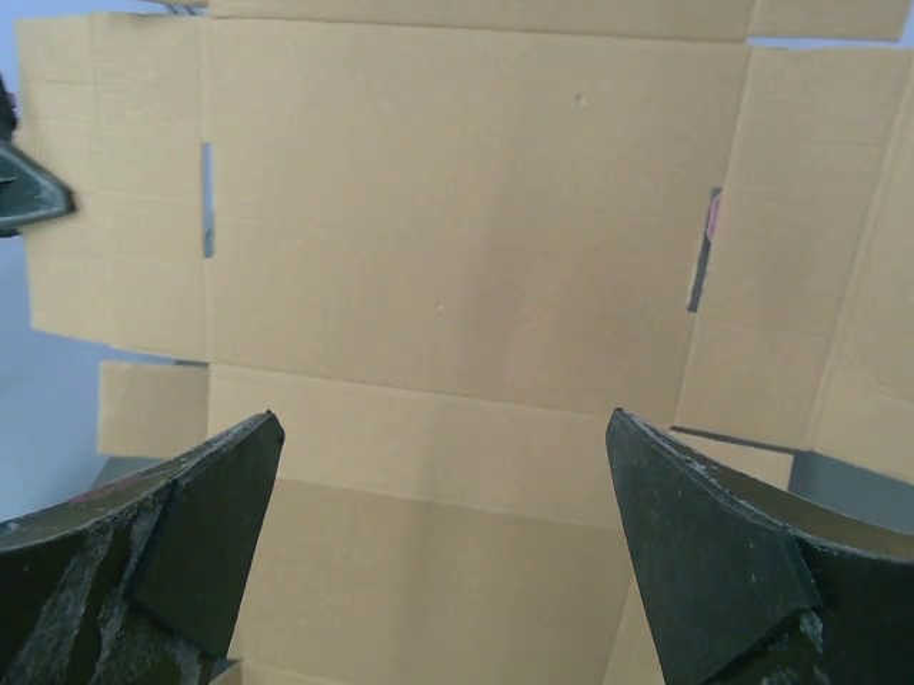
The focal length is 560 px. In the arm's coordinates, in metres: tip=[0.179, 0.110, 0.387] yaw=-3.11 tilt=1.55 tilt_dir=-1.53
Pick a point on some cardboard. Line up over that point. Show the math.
Cardboard: at (417, 227)
Going straight down, the gripper lands at: (606, 623)
Offset right in the image: about -0.041 m
Offset up in the image: about 0.161 m
Image right, in the arm's axes = (cos(yaw), sin(yaw)) = (cos(-3.11), sin(-3.11)) = (-1.000, -0.032)
Image up, in the arm's axes = (-sin(yaw), cos(yaw)) = (0.032, -1.000)
Move = offset right * image right + offset up * image up = -0.041 * (-1.000, -0.032) + 0.161 * (0.032, -1.000) = (0.046, -0.160) m
Goal = tip + move = (0.179, 0.110) + (0.046, -0.160) = (0.225, -0.050) m
Distance to move = sqrt(0.046^2 + (-0.160)^2) = 0.166 m
Lined up before moving (within 0.02 m)? 0.166 >= 0.02, so no
